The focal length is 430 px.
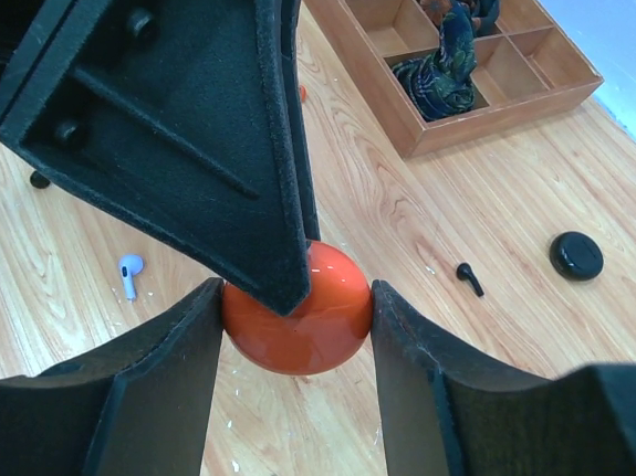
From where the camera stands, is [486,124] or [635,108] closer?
[486,124]

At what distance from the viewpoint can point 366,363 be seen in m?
0.331

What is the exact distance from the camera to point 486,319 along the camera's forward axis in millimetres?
370

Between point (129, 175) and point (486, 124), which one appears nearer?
point (129, 175)

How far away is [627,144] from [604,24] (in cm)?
15.0

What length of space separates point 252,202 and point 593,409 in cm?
8.7

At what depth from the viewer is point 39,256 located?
0.309 metres

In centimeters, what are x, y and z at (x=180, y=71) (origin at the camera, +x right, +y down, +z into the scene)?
(-3.1, -3.8, 9.8)

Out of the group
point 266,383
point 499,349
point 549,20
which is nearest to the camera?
point 266,383

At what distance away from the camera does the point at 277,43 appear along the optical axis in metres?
0.094

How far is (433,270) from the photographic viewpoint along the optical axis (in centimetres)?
37.9

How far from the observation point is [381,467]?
302 mm

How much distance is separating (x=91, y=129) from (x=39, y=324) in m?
0.248

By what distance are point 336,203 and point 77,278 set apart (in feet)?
0.702

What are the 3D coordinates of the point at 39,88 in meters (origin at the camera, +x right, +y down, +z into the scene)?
(-0.057, -0.031, 0.087)

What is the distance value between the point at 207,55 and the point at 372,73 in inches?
13.94

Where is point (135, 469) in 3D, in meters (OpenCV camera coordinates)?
(-0.032, 0.040, 0.074)

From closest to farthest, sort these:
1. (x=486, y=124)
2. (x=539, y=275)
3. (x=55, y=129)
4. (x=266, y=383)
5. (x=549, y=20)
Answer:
(x=55, y=129)
(x=266, y=383)
(x=539, y=275)
(x=486, y=124)
(x=549, y=20)

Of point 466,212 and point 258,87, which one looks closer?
point 258,87

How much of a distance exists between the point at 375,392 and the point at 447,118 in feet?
0.811

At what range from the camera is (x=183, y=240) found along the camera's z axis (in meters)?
0.110

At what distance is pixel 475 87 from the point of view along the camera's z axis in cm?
41.7

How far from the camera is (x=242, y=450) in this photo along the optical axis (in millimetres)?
287
